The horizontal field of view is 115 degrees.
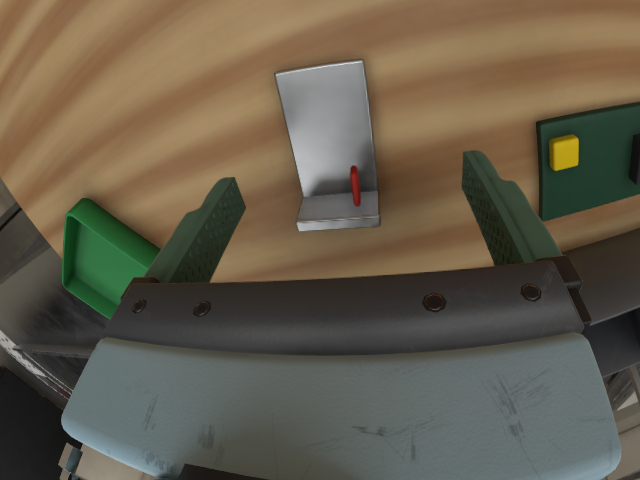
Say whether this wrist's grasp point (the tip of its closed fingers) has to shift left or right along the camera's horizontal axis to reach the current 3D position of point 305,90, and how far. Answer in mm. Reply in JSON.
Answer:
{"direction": "left", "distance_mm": 21}

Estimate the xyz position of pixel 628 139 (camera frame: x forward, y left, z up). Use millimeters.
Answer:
(136, -209, 68)

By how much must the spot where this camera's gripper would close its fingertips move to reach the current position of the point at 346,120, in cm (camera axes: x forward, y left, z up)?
(2.0, -0.2, 3.8)

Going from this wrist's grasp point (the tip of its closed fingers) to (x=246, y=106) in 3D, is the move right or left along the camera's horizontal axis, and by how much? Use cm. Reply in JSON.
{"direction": "left", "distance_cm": 5.7}

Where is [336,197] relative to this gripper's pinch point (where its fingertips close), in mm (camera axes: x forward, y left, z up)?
(47, 3, -3)

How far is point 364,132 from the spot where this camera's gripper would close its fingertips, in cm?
4.2

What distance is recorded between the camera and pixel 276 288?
2.74 inches

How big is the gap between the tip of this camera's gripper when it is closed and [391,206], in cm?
7.0

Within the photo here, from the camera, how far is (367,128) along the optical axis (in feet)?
0.561

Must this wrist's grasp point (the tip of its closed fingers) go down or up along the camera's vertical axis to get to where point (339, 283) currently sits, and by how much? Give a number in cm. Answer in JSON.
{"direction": "down", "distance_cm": 3.8}

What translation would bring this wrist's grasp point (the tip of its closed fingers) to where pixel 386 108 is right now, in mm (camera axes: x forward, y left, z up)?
(18, -25, 45)

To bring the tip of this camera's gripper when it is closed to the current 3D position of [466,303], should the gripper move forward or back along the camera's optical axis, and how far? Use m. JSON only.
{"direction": "back", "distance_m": 0.093}

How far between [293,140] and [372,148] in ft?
0.152

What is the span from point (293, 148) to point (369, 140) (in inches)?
1.78

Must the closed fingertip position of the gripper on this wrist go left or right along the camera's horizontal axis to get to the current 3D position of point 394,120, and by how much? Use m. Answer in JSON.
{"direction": "right", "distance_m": 0.030}

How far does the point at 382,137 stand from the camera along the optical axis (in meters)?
0.179

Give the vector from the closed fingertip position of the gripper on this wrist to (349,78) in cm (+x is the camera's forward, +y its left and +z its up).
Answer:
(0.4, -0.3, 5.7)

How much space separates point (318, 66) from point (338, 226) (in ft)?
0.296

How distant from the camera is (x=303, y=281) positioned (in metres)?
0.070

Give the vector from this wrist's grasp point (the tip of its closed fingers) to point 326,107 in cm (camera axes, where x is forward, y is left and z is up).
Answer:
(1.6, 0.9, 4.4)
